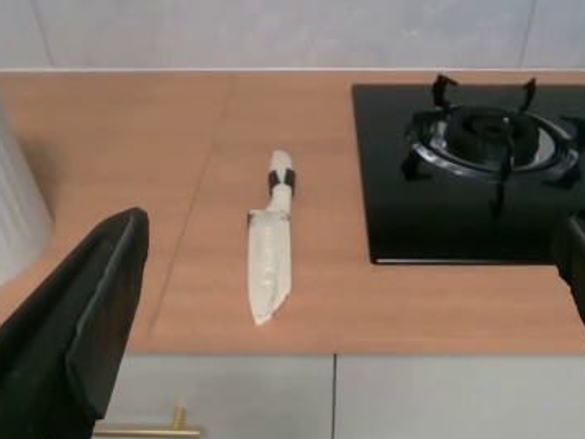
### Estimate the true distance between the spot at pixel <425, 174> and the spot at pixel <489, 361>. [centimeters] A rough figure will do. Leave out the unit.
25

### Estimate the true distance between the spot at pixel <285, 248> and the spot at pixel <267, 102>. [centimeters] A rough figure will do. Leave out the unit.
36

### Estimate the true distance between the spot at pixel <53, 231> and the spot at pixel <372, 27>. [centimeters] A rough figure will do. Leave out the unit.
57

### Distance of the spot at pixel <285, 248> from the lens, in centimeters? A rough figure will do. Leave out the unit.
50

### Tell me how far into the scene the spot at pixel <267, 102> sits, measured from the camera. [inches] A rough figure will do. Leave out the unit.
31

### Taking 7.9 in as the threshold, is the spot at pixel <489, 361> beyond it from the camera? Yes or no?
Yes.

